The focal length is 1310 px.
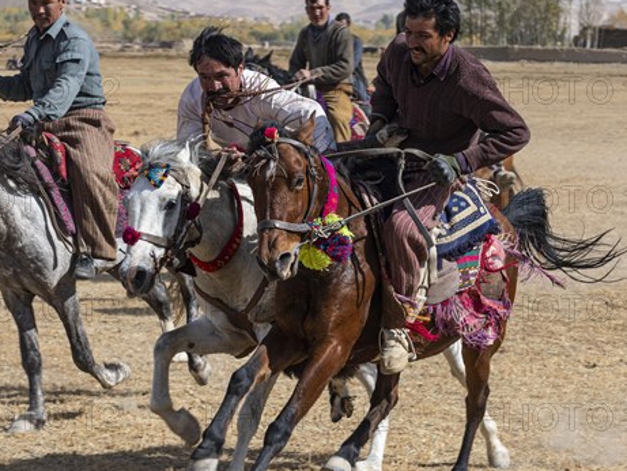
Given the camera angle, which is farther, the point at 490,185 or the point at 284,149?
the point at 490,185

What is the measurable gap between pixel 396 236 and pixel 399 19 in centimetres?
561

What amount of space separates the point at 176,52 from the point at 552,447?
63300 mm

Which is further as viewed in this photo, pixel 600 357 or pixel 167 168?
pixel 600 357

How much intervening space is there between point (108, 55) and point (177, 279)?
195 feet

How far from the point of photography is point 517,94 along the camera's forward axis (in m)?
38.3

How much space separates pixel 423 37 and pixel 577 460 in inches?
110

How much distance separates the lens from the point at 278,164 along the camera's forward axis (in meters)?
5.54

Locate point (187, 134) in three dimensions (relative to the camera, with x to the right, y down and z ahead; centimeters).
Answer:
(-67, -54, 696)

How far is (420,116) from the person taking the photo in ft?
20.7

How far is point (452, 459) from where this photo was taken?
292 inches

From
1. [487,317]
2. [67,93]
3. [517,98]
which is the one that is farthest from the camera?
[517,98]

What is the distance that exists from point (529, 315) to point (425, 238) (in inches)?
215

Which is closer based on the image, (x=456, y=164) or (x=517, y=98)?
(x=456, y=164)

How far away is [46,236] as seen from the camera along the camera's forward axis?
26.6 ft

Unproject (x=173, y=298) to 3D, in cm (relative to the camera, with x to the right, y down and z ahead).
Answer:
(-95, 43, 889)

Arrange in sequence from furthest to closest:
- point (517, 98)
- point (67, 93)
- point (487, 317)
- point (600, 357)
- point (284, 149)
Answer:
1. point (517, 98)
2. point (600, 357)
3. point (67, 93)
4. point (487, 317)
5. point (284, 149)

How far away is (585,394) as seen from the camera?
29.2 feet

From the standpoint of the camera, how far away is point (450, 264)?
6414 millimetres

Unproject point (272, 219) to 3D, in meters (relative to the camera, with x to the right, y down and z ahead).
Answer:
(-0.17, -0.07, 5.48)

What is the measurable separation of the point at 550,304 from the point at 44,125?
5.37 m

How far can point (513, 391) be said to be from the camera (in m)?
8.91

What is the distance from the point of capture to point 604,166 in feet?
72.7
